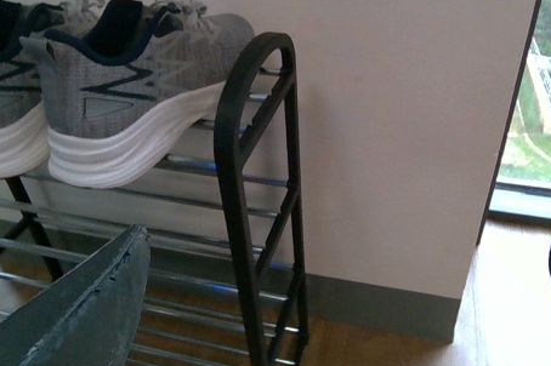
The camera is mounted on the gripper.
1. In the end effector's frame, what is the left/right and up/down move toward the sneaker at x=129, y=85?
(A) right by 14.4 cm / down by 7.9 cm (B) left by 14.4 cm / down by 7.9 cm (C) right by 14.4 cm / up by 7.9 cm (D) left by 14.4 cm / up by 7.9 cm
(B) left by 14.4 cm / down by 7.9 cm
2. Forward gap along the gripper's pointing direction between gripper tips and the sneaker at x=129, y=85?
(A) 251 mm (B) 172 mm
(A) 251 mm
